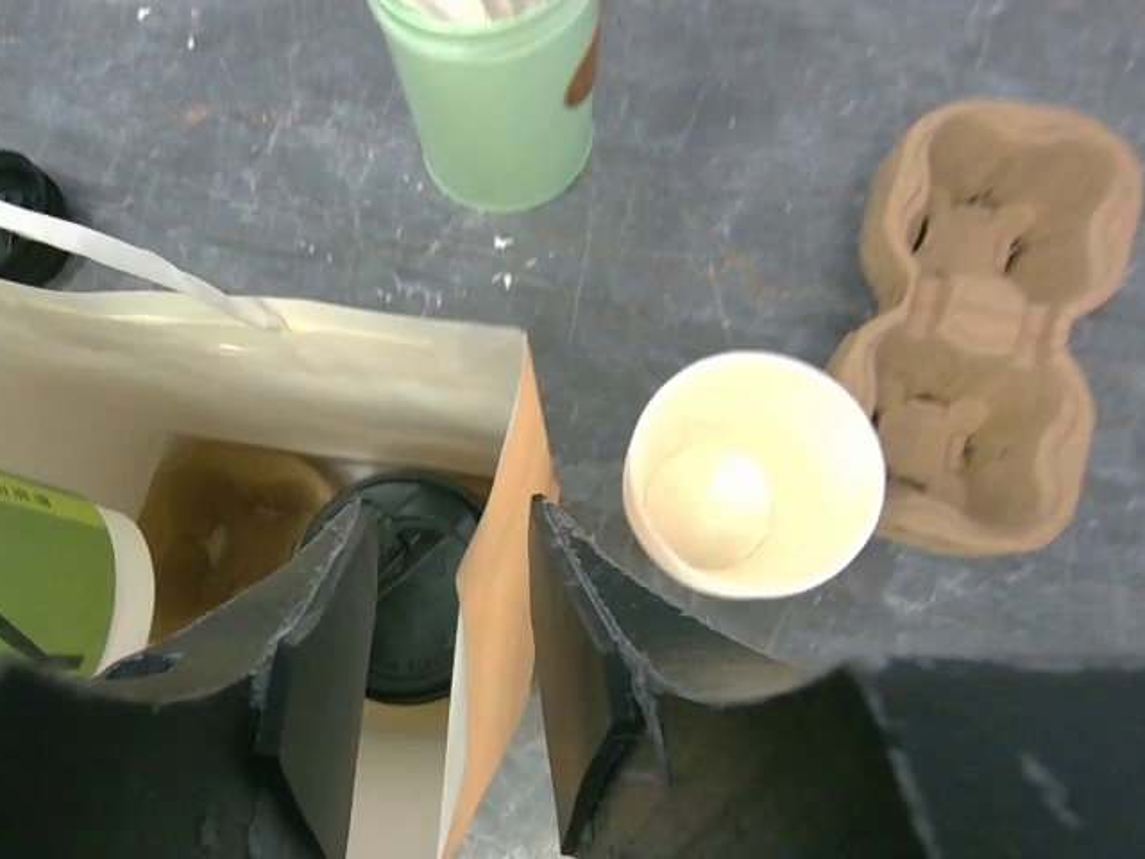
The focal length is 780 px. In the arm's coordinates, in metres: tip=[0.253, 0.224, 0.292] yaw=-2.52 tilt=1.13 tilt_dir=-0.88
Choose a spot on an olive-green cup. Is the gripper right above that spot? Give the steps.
Olive-green cup: pixel (498, 79)
Spot straight below the gripper: (528, 585)
Gap right in the picture ≈ -0.002 m
Gap up in the picture ≈ 0.219 m
Picture right, in the arm's axes = (cos(yaw), sin(yaw)) = (cos(-2.52), sin(-2.52)) = (-0.813, -0.582)
Picture up, in the arm's axes = (-sin(yaw), cos(yaw)) = (0.582, -0.813)
Move = gap right × picture right + gap up × picture up = -0.002 × (-0.813, -0.582) + 0.219 × (0.582, -0.813) = (0.129, -0.177) m
Goal = tip + move = (0.253, 0.224) + (0.129, -0.177) = (0.382, 0.047) m
Distance to move = √(0.129² + (-0.177)²) = 0.219 m
Lined up (within 0.02 m)? 0.219 ≥ 0.02, so no
